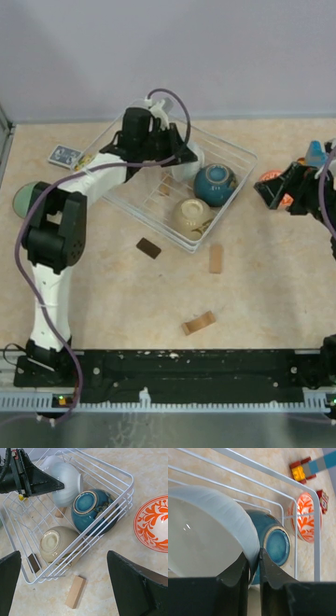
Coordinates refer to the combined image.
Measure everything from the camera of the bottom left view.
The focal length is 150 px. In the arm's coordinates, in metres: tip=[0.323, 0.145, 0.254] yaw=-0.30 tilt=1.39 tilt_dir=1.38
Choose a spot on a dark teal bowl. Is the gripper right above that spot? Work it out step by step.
Dark teal bowl: at (91, 509)
Going straight down, the gripper lands at: (122, 586)
Error right in the image ~ -0.017 m
Error up in the image ~ 0.151 m
Image right, in the arm's axes = (cos(yaw), sin(yaw)) = (cos(-0.30), sin(-0.30)) = (0.955, -0.296)
Image up, in the arm's axes = (-sin(yaw), cos(yaw)) = (0.296, 0.955)
Move = error right * image right + error up * image up = -0.017 * (0.955, -0.296) + 0.151 * (0.296, 0.955) = (0.028, 0.149) m
Target = tip + move = (0.323, 0.145) + (0.028, 0.149) = (0.351, 0.294) m
Distance to move = sqrt(0.028**2 + 0.149**2) = 0.152 m
Lined up (within 0.02 m)? 0.152 >= 0.02, so no
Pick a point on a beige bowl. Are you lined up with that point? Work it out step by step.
Beige bowl: at (54, 542)
Going straight down, the gripper lands at: (122, 586)
Error right in the image ~ -0.121 m
Error up in the image ~ 0.099 m
Image right, in the arm's axes = (cos(yaw), sin(yaw)) = (cos(-0.30), sin(-0.30)) = (0.955, -0.296)
Image up, in the arm's axes = (-sin(yaw), cos(yaw)) = (0.296, 0.955)
Move = error right * image right + error up * image up = -0.121 * (0.955, -0.296) + 0.099 * (0.296, 0.955) = (-0.086, 0.130) m
Target = tip + move = (0.323, 0.145) + (-0.086, 0.130) = (0.237, 0.275) m
Distance to move = sqrt((-0.086)**2 + 0.130**2) = 0.156 m
Lined up (within 0.02 m)? 0.156 >= 0.02, so no
